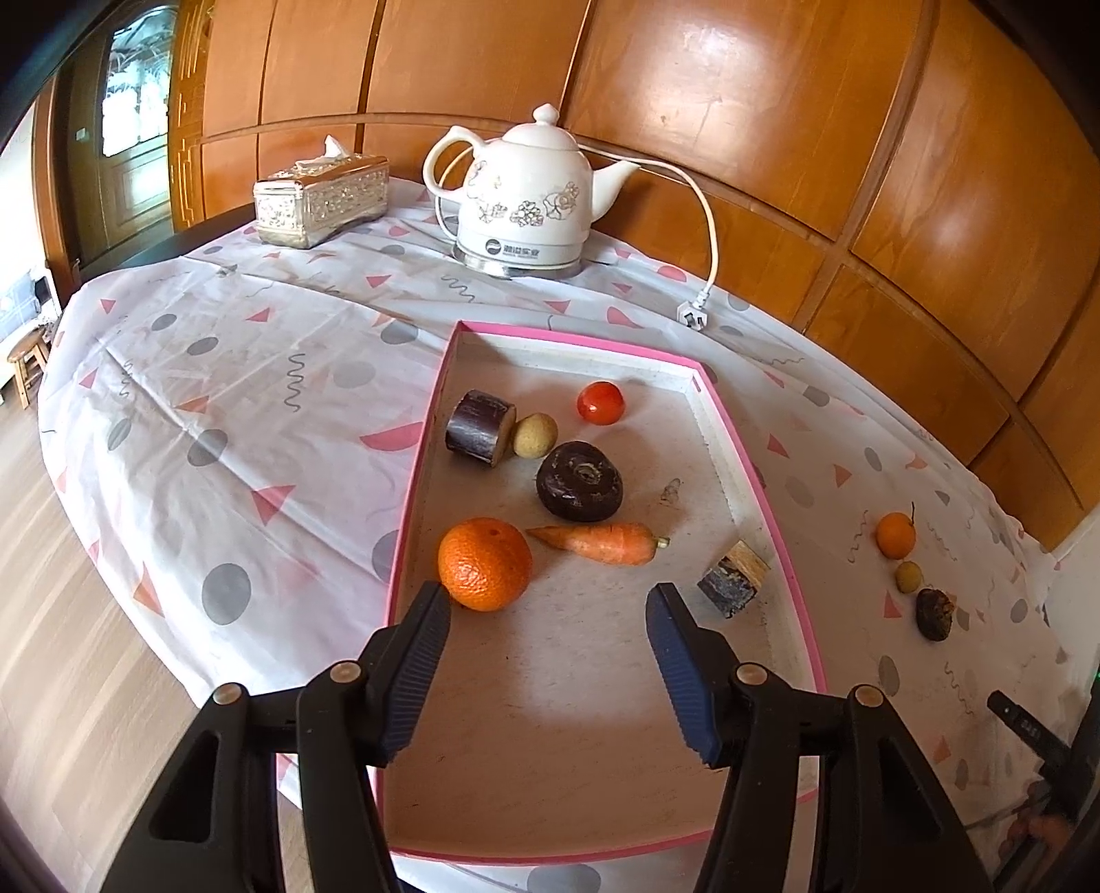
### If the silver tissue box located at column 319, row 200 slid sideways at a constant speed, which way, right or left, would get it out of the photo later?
right

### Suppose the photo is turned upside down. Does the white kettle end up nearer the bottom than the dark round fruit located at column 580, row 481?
yes

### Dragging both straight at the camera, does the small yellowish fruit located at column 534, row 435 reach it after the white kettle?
no

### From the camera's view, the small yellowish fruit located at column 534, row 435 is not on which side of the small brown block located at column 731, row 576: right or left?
right

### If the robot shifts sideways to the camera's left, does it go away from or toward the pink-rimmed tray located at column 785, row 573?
away from

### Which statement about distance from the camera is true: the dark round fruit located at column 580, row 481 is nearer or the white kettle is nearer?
the dark round fruit is nearer

